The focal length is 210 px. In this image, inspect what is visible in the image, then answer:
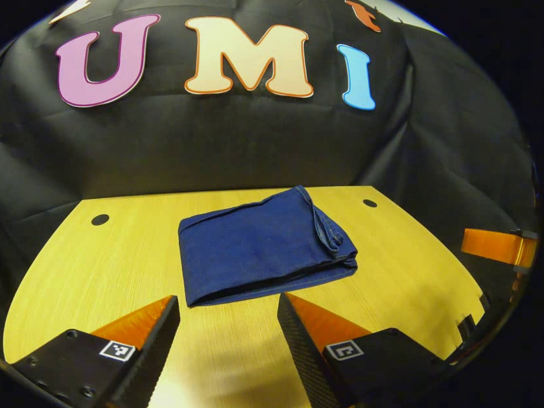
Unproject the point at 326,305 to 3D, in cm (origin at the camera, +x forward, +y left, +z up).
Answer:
(32.4, -10.7, -20.2)

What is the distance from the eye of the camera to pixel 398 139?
0.694 m

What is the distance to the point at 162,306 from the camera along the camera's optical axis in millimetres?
107

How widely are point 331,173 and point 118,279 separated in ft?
2.318

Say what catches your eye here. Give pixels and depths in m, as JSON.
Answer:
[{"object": "dark blue jeans", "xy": [263, 252], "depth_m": 0.396}, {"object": "wooden table", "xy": [88, 275], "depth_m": 0.264}]

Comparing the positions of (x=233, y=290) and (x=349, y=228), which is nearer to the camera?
(x=233, y=290)

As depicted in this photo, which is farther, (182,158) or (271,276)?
(182,158)

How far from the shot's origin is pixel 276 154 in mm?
605

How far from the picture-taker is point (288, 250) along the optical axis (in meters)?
0.401

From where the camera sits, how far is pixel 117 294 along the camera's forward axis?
0.836 ft

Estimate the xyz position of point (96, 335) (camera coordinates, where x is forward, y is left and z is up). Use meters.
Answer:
(0.054, 0.083, -0.075)

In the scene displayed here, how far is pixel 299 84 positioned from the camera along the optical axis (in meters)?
0.492

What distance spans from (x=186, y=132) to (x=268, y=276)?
441 millimetres

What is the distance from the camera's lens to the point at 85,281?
0.251 metres

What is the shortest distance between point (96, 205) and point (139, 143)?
27.0 cm

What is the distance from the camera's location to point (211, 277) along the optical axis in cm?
32.6

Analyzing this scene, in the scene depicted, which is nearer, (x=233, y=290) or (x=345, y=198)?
(x=233, y=290)

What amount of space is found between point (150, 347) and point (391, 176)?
0.923 meters
